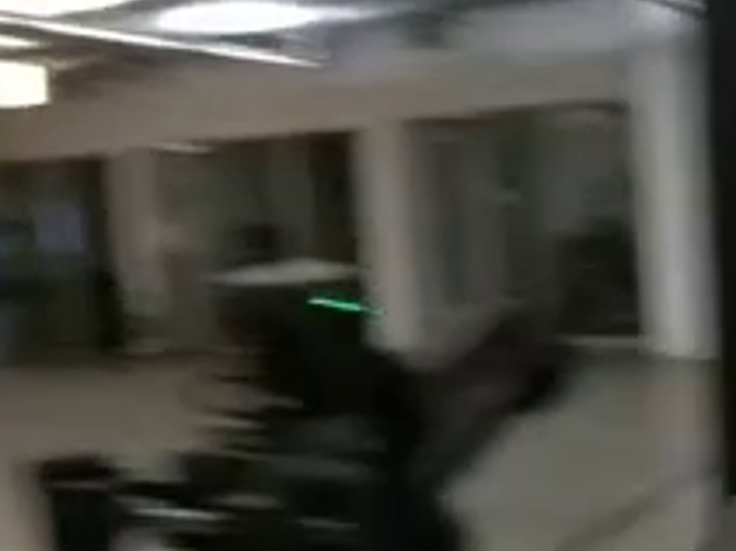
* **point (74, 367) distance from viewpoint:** 19.0 ft.
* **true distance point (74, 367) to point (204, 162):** 3.7 ft.
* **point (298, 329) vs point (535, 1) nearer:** Point (298, 329).
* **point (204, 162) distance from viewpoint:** 18.7 ft.
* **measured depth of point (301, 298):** 2.0 ft.
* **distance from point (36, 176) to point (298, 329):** 17.9 ft.
